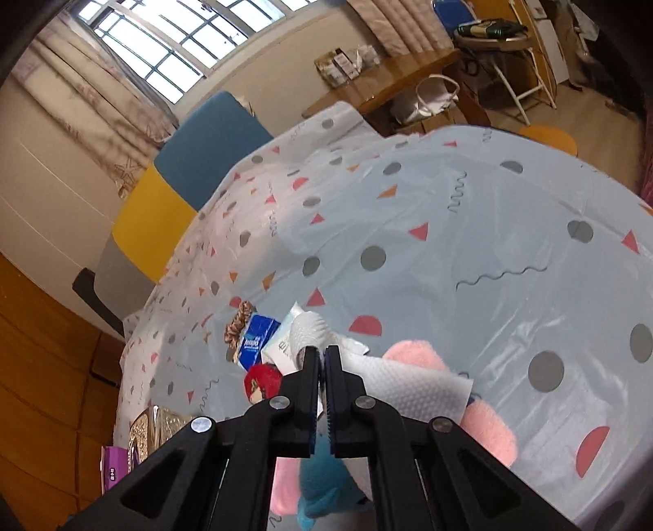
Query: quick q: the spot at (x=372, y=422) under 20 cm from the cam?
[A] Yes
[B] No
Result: A
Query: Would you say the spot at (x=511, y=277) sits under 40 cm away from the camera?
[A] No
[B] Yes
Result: B
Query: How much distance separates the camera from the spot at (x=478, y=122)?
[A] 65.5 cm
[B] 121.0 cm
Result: A
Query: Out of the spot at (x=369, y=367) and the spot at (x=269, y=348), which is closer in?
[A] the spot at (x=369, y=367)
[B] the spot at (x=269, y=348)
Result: A
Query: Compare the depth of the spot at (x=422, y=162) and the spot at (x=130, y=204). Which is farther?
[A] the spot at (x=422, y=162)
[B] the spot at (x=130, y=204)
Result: B
